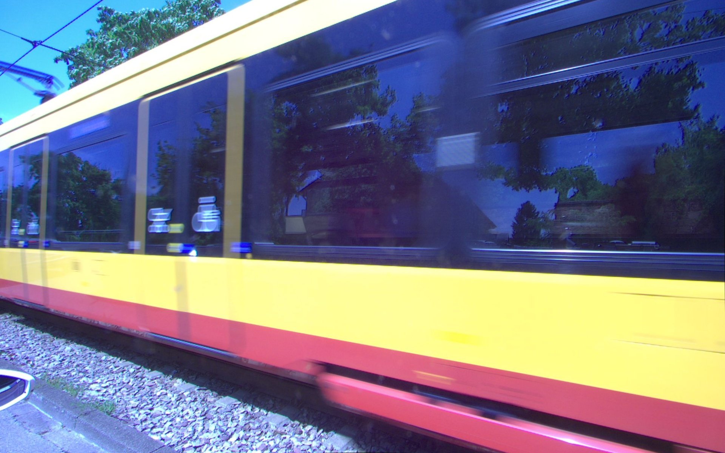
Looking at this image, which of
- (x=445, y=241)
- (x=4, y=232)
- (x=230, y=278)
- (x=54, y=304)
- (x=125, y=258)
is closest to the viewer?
(x=445, y=241)

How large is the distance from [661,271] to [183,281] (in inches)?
137

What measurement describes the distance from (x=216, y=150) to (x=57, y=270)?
3.62 m

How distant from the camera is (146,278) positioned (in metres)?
3.81

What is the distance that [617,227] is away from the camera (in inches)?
73.0

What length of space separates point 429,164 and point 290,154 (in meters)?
3.93

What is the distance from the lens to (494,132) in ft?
13.6

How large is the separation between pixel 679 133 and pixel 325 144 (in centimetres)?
395

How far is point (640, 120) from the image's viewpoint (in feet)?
11.8

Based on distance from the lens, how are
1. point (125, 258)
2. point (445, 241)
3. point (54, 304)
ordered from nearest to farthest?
point (445, 241)
point (125, 258)
point (54, 304)

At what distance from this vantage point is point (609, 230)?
6.05ft

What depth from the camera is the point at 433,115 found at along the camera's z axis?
2.17m

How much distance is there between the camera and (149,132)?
150 inches

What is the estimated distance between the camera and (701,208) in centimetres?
333

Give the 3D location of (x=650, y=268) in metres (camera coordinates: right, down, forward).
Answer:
(1.25, 0.15, 1.61)

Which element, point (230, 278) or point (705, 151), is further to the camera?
point (705, 151)

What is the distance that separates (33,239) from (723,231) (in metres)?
8.34

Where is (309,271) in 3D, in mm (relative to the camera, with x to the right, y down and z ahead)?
(-377, 257, 2600)

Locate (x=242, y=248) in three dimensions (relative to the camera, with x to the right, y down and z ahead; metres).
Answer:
(-0.99, 0.12, 3.03)

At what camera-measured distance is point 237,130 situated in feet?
10.5

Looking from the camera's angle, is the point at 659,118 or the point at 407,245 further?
the point at 659,118

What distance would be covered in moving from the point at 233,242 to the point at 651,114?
13.1 ft

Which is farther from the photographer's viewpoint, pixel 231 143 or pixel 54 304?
pixel 54 304
